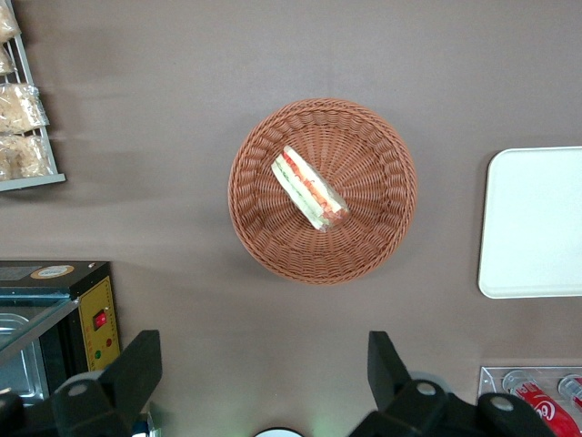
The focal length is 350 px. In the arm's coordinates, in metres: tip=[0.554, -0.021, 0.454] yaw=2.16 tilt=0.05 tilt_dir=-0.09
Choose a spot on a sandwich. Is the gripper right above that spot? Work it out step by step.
Sandwich: at (307, 188)
Spot straight below the gripper: (292, 201)
Gap right in the picture ≈ 0.024 m
Gap up in the picture ≈ 0.031 m
Picture right, in the arm's axes = (cos(yaw), sin(yaw)) = (cos(2.16), sin(2.16)) = (-0.556, 0.831)
Picture up, in the arm's axes = (-sin(yaw), cos(yaw)) = (-0.831, -0.556)
Move = gap right × picture right + gap up × picture up = 0.024 × (-0.556, 0.831) + 0.031 × (-0.831, -0.556) = (-0.039, 0.003) m
Target = tip + move = (0.554, -0.021) + (-0.039, 0.003) = (0.515, -0.018) m
Length of the move = √((-0.039)² + 0.003²) = 0.039 m
Lined up (within 0.02 m)? 0.039 ≥ 0.02, so no
